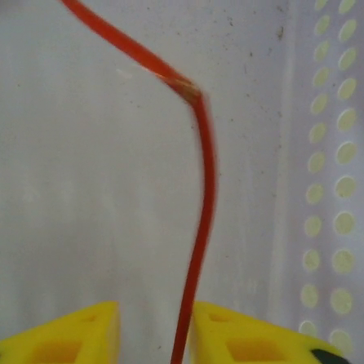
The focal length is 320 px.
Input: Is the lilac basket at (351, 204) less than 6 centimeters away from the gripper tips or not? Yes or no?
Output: no
